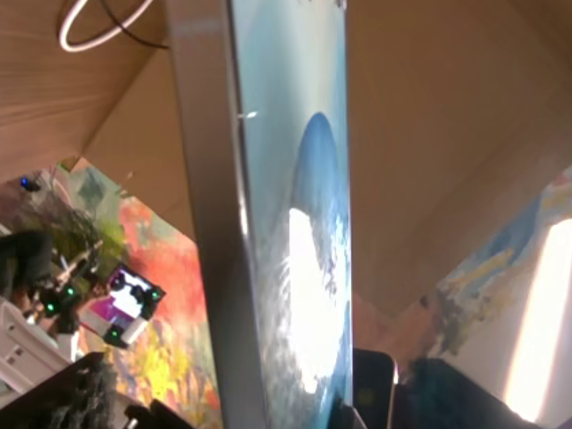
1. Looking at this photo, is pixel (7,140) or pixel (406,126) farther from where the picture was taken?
pixel (406,126)
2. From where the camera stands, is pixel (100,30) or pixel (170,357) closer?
pixel (100,30)
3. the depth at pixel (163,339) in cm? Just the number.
256.5
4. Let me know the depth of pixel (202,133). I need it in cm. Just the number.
6.2
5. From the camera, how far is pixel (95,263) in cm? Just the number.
231.4
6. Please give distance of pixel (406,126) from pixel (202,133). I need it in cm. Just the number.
88.2
